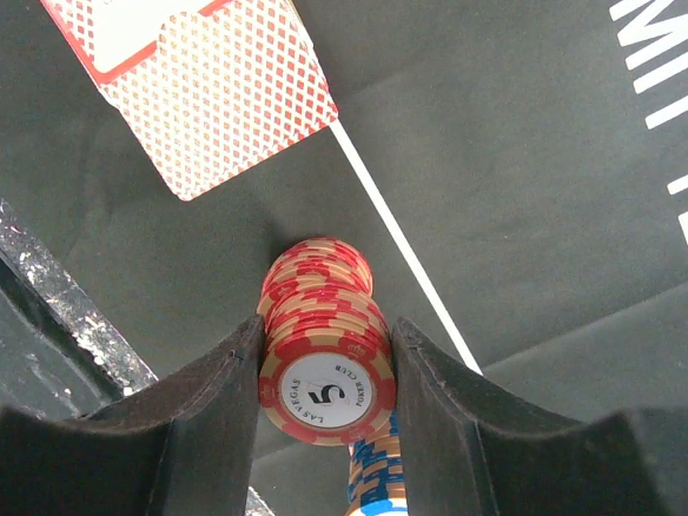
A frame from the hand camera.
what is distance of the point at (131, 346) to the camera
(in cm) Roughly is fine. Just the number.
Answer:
21
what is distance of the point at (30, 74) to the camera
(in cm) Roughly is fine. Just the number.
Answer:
16
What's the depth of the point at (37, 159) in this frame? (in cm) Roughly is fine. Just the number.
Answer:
18
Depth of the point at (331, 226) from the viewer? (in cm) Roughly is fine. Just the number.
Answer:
18
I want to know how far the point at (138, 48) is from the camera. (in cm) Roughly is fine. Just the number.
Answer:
14
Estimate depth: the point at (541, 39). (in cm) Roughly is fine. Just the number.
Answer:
15
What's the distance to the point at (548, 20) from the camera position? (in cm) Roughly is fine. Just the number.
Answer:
15
